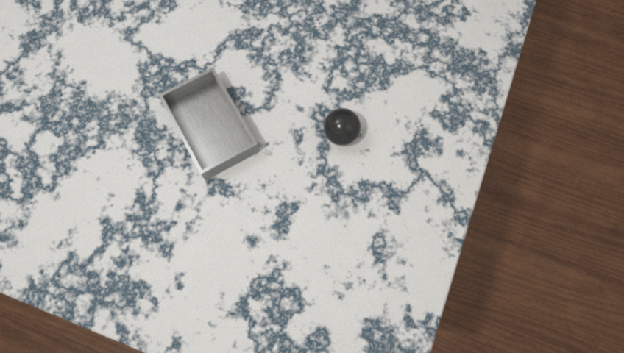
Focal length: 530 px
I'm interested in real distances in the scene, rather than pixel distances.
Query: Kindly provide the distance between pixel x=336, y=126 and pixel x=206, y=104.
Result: approx. 151 millimeters
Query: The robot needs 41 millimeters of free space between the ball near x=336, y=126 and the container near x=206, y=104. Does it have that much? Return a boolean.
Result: true
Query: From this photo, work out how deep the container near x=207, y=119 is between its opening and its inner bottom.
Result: approx. 21 millimeters
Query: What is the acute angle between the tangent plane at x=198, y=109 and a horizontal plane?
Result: approx. 0 degrees
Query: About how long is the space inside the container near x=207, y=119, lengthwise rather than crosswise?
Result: approx. 96 millimeters
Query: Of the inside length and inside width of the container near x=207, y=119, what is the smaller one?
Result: approx. 59 millimeters
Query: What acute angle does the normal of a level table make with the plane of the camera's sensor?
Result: approx. 73 degrees
